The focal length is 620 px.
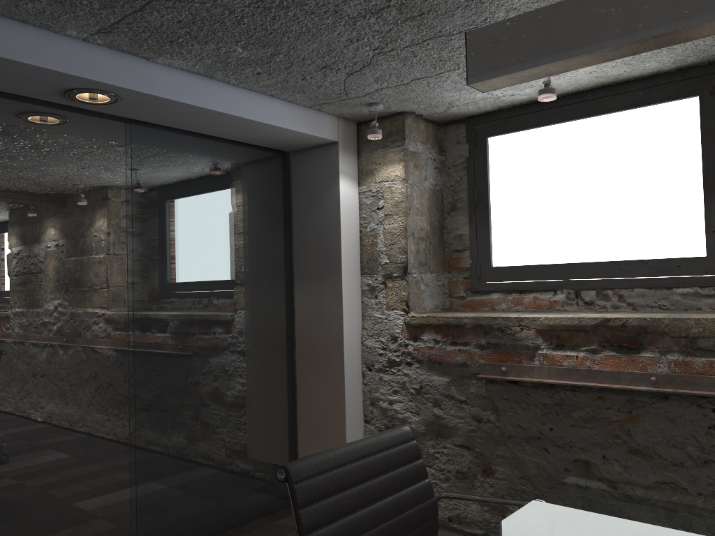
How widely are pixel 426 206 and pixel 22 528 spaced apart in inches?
93.3

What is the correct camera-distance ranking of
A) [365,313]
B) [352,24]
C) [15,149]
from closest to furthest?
[352,24] < [15,149] < [365,313]

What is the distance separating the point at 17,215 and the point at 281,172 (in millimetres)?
1452

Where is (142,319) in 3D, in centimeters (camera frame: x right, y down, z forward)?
(-98, 23, 283)

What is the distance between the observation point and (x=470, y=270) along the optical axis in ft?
11.3

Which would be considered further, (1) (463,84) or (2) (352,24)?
(1) (463,84)

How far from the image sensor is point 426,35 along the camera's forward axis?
7.57 ft

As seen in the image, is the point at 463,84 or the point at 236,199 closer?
the point at 463,84

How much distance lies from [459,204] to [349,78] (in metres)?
1.06

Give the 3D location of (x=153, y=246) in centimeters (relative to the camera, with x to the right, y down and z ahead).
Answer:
(-95, -10, 289)

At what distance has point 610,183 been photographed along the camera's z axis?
2.97 metres

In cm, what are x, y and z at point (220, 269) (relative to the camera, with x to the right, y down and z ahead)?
(-70, 1, 318)

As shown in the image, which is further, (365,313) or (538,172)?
(365,313)

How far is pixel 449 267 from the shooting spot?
3509 mm

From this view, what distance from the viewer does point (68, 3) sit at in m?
1.98

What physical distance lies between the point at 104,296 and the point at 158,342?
0.33 m

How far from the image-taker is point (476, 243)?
3396mm

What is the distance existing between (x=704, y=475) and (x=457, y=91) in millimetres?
1946

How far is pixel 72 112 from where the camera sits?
265 cm

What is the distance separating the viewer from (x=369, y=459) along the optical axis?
1.50 metres

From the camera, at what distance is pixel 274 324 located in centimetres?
345

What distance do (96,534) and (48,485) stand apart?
325 mm

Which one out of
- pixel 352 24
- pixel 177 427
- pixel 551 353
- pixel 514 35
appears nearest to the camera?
pixel 514 35
